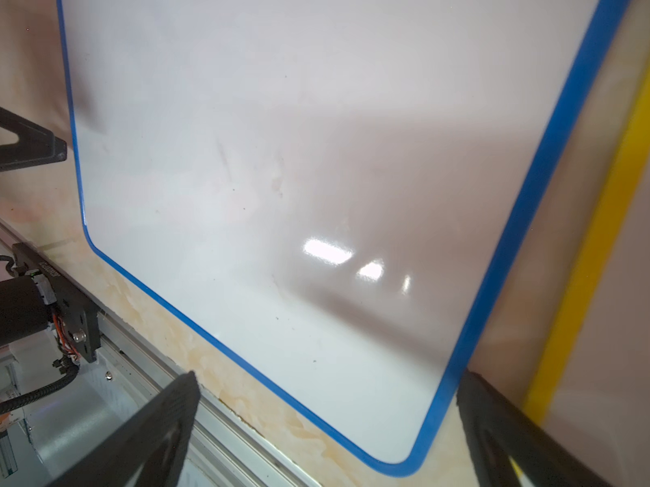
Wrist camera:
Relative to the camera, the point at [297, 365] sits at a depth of 15.1 cm.
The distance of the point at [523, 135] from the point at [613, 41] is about 2.6 cm.
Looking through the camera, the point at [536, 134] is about 8.1 cm away.
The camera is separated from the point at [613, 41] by 7.0 cm.
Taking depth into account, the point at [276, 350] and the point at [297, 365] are 1.5 cm apart.
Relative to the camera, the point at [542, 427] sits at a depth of 9.8 cm.
